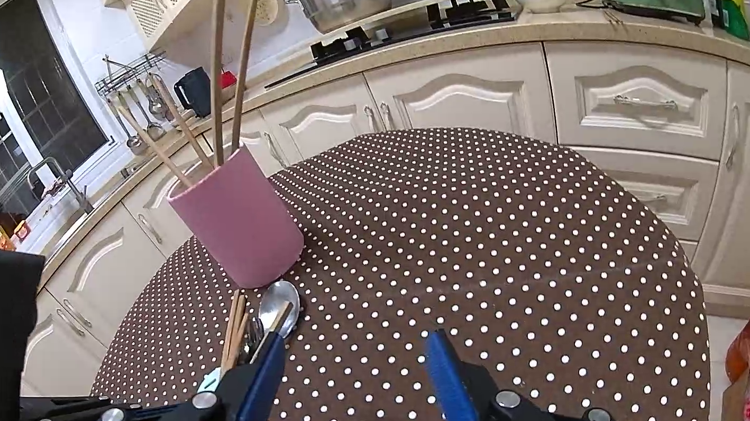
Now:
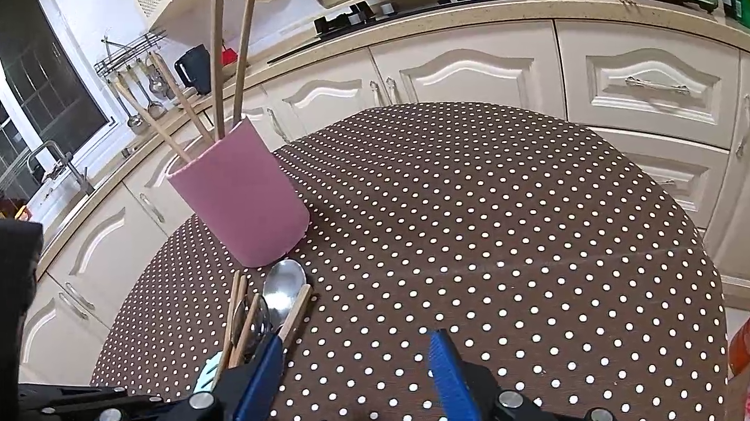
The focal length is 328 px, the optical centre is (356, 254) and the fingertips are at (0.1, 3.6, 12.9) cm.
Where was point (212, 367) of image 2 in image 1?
[210, 381]
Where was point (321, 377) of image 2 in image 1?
[313, 391]
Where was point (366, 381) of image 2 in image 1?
[355, 394]
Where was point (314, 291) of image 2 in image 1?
[308, 311]
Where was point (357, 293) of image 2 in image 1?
[347, 312]
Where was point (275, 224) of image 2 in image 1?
[270, 247]
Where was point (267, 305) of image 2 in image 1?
[263, 324]
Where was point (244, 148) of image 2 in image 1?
[241, 175]
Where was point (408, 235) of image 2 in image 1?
[396, 258]
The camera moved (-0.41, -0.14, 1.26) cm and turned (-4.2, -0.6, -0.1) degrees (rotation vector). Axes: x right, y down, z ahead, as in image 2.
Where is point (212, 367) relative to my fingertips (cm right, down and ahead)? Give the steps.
In image 1: (210, 381)
Lens distortion: too large to triangulate
Estimated depth ~ 20.3 cm
Right of the camera ~ -10.1 cm
Down from the camera ~ 7.9 cm
Offset = (right, down, depth) - fingertips = (-10.1, 7.9, 20.3) - (0.1, 3.6, 12.9) = (-10.2, 4.3, 7.4) cm
Between the fingers? no
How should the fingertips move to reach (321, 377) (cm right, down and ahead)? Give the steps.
In image 1: (313, 391)
Lens distortion: too large to triangulate
Estimated depth ~ 17.2 cm
Right of the camera ~ -2.0 cm
Down from the camera ~ 6.9 cm
Offset = (right, down, depth) - fingertips = (-2.0, 6.9, 17.2) - (0.1, 3.6, 12.9) = (-2.1, 3.3, 4.3) cm
Between the fingers? no
